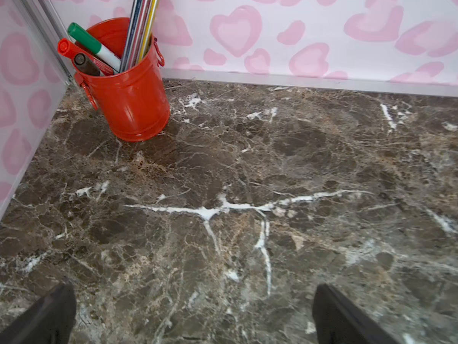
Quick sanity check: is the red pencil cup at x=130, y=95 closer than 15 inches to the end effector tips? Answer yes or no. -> Yes
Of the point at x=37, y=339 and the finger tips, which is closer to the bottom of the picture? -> The point at x=37, y=339
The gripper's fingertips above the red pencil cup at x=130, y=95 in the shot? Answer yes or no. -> No
